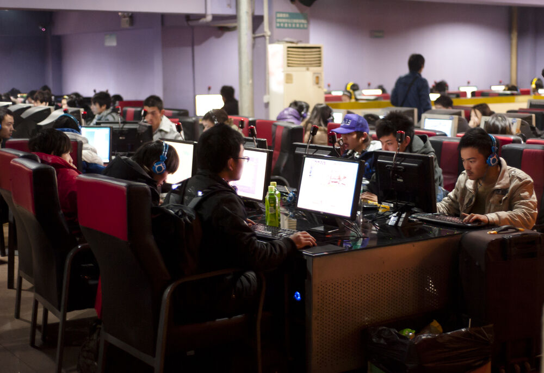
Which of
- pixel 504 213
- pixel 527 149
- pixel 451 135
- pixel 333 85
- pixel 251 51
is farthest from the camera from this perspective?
pixel 333 85

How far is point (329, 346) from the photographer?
111 inches

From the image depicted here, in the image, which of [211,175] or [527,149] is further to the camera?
[527,149]

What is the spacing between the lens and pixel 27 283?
179 inches

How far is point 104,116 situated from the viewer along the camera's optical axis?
7.18m

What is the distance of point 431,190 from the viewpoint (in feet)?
10.1

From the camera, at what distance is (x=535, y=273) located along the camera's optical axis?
9.71ft

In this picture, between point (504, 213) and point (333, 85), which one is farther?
point (333, 85)

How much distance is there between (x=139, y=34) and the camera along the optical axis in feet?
42.1

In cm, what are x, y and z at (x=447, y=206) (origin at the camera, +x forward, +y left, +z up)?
(353, -95, -11)

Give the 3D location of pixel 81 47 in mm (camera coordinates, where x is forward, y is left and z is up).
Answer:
(15570, 4529, 3324)

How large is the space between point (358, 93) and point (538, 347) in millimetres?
10414

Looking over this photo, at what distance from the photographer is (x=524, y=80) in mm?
17984

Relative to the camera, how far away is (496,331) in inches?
114

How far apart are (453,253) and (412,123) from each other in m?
1.20

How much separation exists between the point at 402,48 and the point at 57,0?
9.17 m

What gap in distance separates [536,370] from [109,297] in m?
1.95

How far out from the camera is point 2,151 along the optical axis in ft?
11.4

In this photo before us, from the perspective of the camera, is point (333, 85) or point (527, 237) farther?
point (333, 85)

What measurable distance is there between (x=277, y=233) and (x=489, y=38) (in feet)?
52.2

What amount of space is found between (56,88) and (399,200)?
600 inches

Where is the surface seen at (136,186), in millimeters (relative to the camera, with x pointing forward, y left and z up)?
(2266, 469, -1)

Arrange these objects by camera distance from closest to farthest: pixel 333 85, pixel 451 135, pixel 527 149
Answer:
pixel 527 149, pixel 451 135, pixel 333 85
